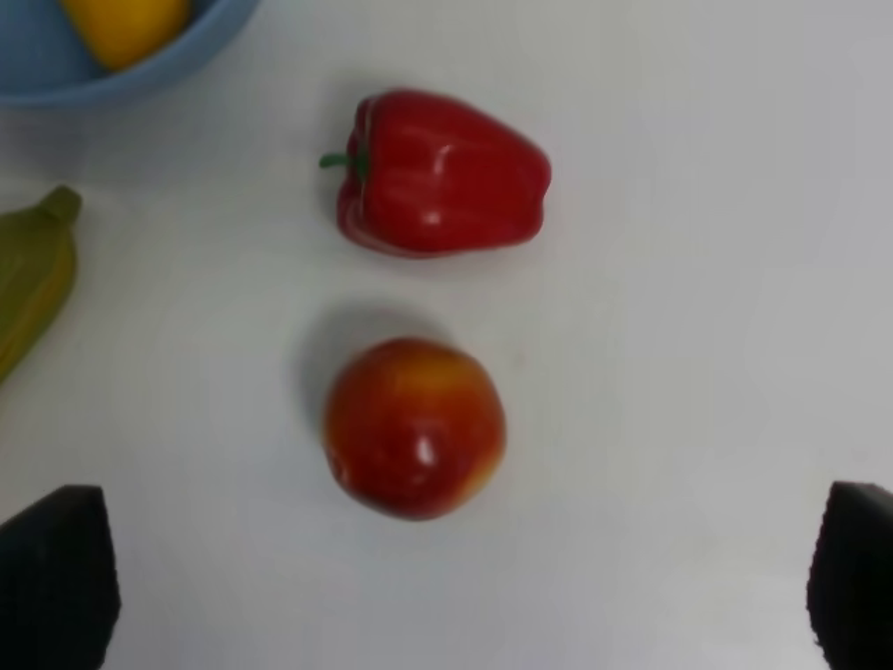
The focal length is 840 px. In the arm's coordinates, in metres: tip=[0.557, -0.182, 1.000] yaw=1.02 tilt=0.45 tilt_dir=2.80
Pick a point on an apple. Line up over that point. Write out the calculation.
Apple: at (415, 427)
Where the gripper would land: (508, 442)
Gap right in the picture ≈ -0.035 m
Gap up in the picture ≈ 0.007 m
Picture right, in the arm's axes = (cos(yaw), sin(yaw)) = (cos(1.02), sin(1.02)) = (0.523, 0.852)
Picture up, in the arm's axes = (-sin(yaw), cos(yaw)) = (-0.852, 0.523)
Move = gap right × picture right + gap up × picture up = -0.035 × (0.523, 0.852) + 0.007 × (-0.852, 0.523) = (-0.024, -0.026) m
Target = tip + move = (0.557, -0.182) + (-0.024, -0.026) = (0.533, -0.208) m
Distance to move = √((-0.024)² + (-0.026)²) = 0.035 m
Lined up already (within 0.02 m)? 0.035 ≥ 0.02, so no
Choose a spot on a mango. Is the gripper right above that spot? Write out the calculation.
Mango: at (123, 25)
Where the gripper would land: (508, 442)
Gap right in the picture ≈ -0.155 m
Gap up in the picture ≈ 0.170 m
Picture right, in the arm's axes = (cos(yaw), sin(yaw)) = (cos(1.02), sin(1.02)) = (0.523, 0.852)
Picture up, in the arm's axes = (-sin(yaw), cos(yaw)) = (-0.852, 0.523)
Move = gap right × picture right + gap up × picture up = -0.155 × (0.523, 0.852) + 0.170 × (-0.852, 0.523) = (-0.226, -0.043) m
Target = tip + move = (0.557, -0.182) + (-0.226, -0.043) = (0.331, -0.225) m
Distance to move = √((-0.226)² + (-0.043)²) = 0.230 m
Lined up (within 0.02 m)? 0.230 ≥ 0.02, so no
